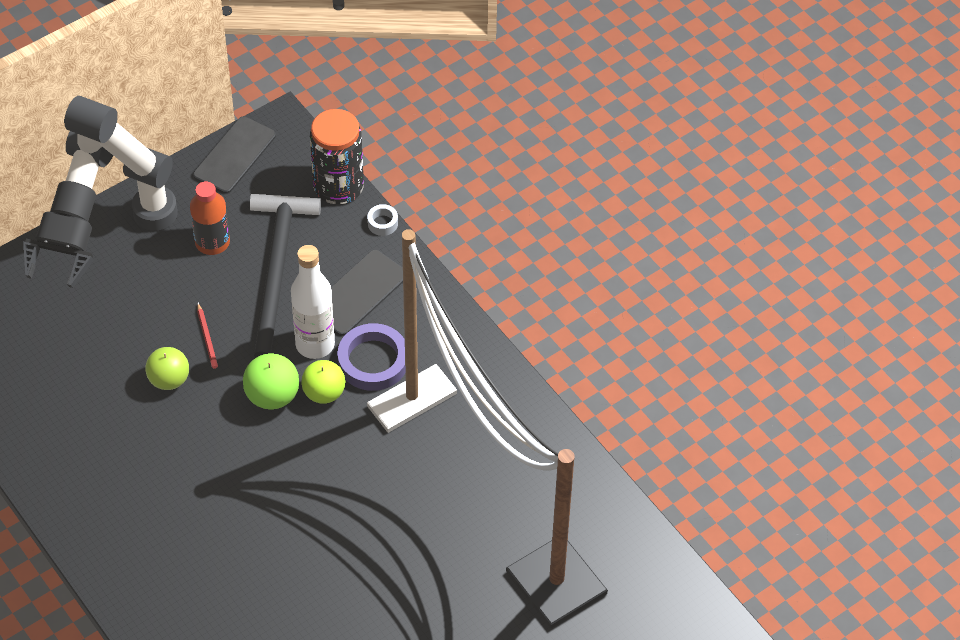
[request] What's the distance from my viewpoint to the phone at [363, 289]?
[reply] 3.77 m
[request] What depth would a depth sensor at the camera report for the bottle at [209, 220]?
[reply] 3.75 m
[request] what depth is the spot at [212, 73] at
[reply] 4.24 m
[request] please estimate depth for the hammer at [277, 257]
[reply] 3.79 m
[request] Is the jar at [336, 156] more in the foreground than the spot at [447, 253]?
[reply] yes
